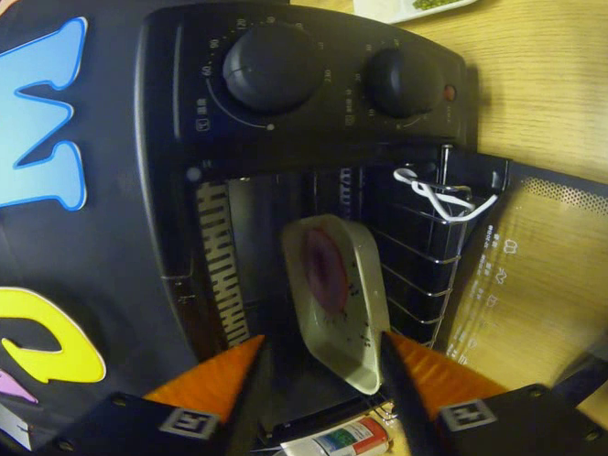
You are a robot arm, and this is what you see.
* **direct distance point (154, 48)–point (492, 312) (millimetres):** 264
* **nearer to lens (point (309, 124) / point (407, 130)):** point (309, 124)
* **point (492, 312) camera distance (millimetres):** 179
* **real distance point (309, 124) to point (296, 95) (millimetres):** 18
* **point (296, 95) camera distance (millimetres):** 96
